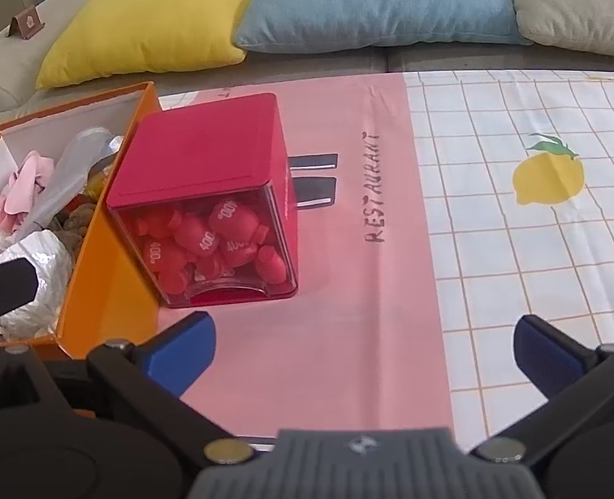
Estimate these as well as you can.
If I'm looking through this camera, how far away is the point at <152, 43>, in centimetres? 63.1 centimetres.
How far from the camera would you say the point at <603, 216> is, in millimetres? 359 millimetres.
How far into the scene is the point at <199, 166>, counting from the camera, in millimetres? 304 millimetres.
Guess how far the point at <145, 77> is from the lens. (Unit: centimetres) 69.1 centimetres.
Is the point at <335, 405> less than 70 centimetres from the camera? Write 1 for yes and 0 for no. 1
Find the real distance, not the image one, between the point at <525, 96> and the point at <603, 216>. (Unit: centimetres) 20.8 centimetres.
